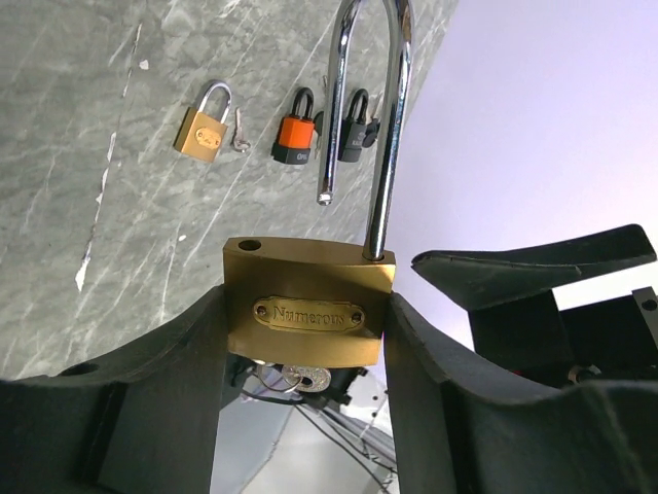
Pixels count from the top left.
From the camera's viewpoint, the closer of the spot at pixel (144, 427) and the spot at pixel (359, 449) is the spot at pixel (144, 427).
The estimated distance from the spot at pixel (112, 134) to the spot at pixel (450, 479) is 25cm.
The camera sees the spot at pixel (19, 167) at a depth of 20cm.
The camera depth at the spot at pixel (450, 479) is 7cm.
